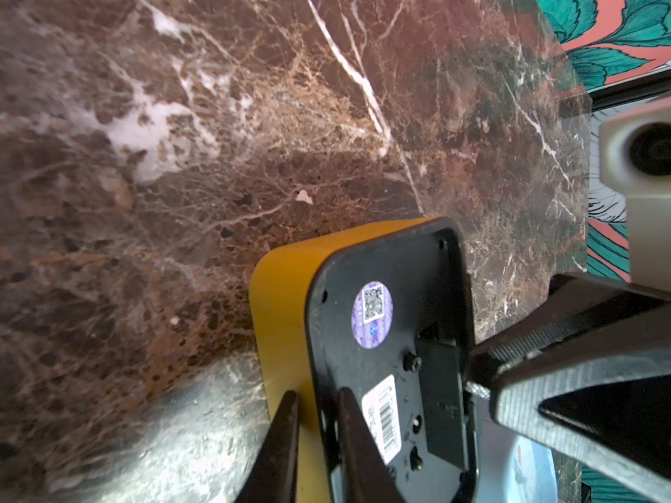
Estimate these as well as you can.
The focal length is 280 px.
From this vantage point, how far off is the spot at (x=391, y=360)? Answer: Looks like 0.117m.
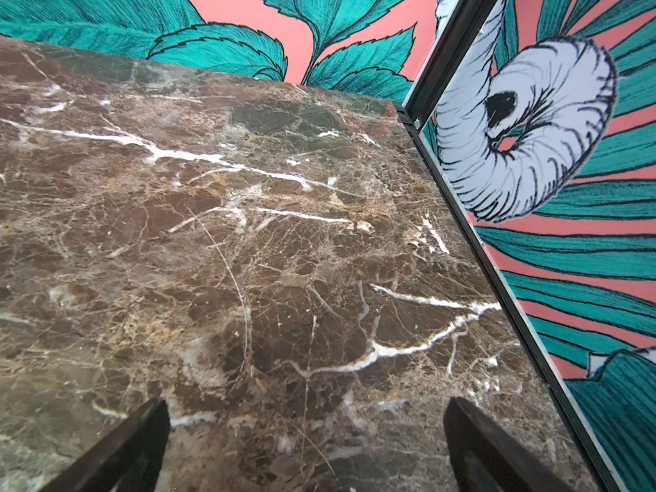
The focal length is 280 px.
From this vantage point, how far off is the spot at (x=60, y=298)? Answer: Looks like 0.148m.
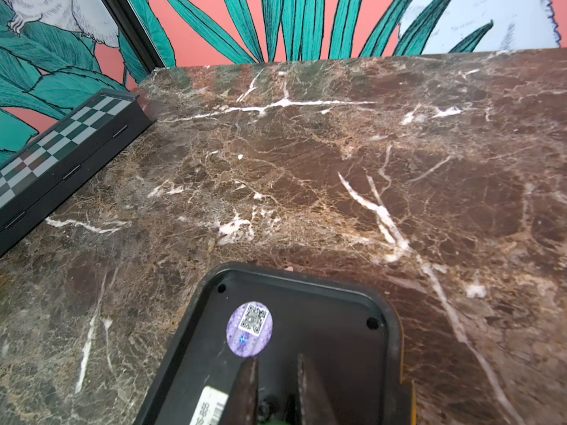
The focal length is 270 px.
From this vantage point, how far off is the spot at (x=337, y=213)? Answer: Looks like 0.193m.
